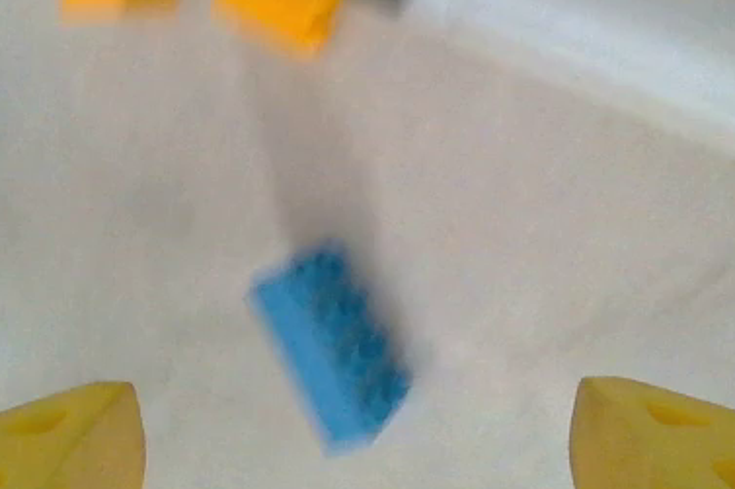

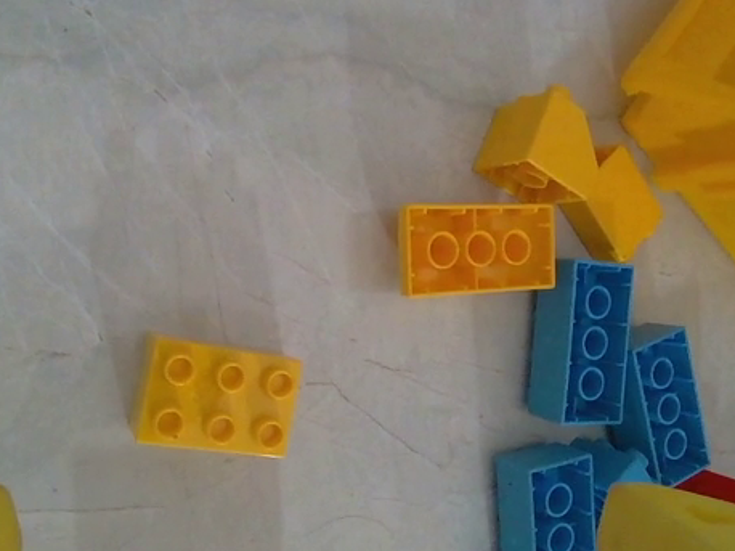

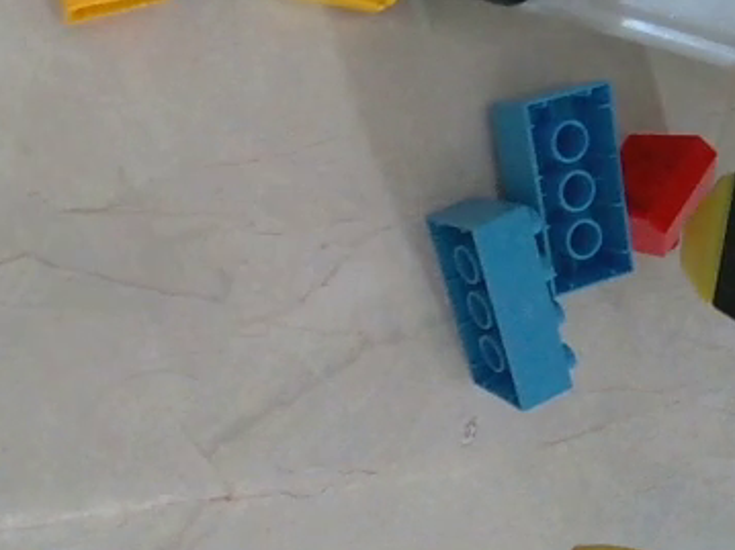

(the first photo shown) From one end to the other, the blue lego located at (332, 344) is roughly 6.3 cm.
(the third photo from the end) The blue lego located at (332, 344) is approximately 3.8 cm in width.
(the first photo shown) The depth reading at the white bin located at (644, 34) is 18.2 cm.
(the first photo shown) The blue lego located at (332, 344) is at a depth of 25.2 cm.
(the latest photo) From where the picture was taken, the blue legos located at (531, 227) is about 24.3 cm away.
